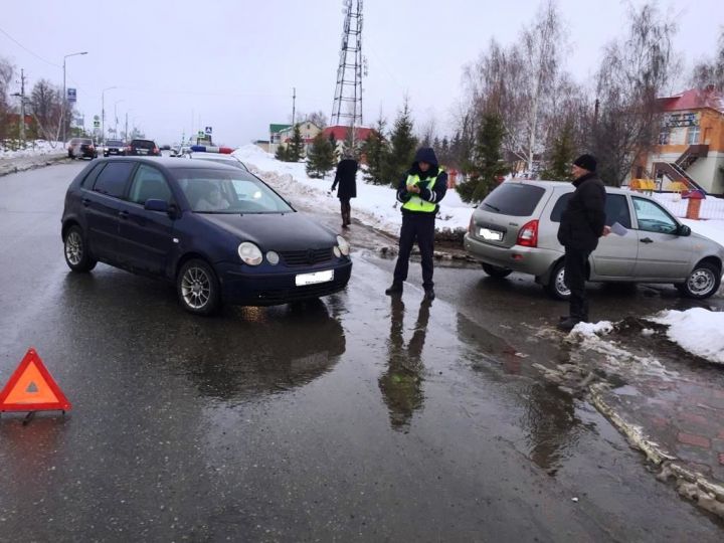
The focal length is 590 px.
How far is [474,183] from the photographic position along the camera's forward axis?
23016 mm

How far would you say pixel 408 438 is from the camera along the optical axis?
3861 mm

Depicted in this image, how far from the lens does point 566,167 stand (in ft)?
71.4

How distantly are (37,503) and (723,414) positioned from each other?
4.68 metres

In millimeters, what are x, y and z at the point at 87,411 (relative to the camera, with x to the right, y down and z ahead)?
(-1828, 936, 3947)

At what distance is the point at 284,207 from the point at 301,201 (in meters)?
14.4

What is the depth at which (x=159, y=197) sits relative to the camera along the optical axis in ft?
22.6

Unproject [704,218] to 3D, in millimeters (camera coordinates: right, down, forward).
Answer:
(13441, -2072, 23234)

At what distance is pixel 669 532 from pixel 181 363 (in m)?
3.66

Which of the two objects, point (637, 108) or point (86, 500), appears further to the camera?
point (637, 108)

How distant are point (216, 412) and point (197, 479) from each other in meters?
0.85

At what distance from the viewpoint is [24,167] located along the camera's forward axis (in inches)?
1210

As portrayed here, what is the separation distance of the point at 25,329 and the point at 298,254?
267cm

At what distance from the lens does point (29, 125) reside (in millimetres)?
68562

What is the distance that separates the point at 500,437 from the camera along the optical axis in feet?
13.0

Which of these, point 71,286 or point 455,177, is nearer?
point 71,286

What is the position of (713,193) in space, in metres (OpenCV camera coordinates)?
(28.37, -6.29, 47.78)

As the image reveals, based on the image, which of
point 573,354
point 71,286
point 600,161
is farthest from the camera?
point 600,161

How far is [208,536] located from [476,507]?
1.36 metres

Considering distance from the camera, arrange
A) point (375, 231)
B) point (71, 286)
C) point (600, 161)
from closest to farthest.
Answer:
point (71, 286) → point (375, 231) → point (600, 161)

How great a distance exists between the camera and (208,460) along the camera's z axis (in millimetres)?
3430

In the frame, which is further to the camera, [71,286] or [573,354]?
[71,286]

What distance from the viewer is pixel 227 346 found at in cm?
541
